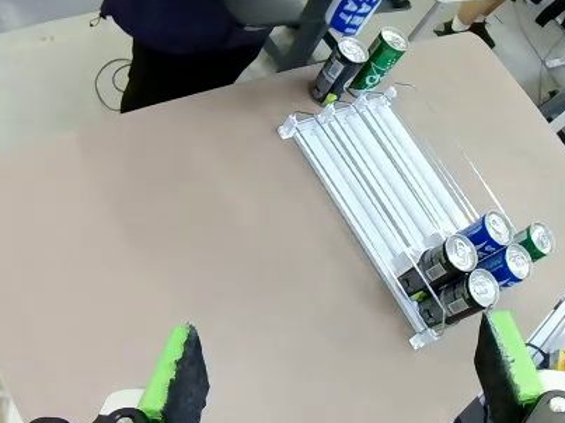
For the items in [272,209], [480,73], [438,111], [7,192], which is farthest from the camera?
[480,73]

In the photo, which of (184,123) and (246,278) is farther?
(184,123)

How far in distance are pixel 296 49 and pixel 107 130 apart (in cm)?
139.7

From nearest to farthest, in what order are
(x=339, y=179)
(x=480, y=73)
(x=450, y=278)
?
(x=450, y=278) → (x=339, y=179) → (x=480, y=73)

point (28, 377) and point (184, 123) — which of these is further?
point (184, 123)

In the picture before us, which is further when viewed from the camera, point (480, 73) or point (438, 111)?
point (480, 73)

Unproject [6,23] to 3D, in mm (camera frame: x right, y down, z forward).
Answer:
(-1076, -713, 1670)

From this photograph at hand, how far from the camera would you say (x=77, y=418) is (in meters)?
0.486

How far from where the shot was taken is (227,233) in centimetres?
65.1

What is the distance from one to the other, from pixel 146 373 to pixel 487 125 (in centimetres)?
80.7

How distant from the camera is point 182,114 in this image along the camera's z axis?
70.4 cm

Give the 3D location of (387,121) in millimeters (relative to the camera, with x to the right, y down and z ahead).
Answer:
(180, -155, 849)

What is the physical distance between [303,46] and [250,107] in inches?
49.00

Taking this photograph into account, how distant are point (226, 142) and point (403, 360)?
392 millimetres

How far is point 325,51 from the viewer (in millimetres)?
2231

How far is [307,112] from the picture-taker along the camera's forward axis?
2.581ft

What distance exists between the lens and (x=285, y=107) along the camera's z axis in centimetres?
78.4

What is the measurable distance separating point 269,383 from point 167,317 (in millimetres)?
144

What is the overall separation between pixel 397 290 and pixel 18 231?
50.4cm

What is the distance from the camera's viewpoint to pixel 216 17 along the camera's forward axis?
86.1 cm

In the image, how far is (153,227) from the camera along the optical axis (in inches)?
24.29

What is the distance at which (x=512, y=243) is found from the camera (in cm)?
63.9

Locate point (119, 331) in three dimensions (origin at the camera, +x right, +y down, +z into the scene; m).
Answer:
(-0.184, 0.136, 0.546)
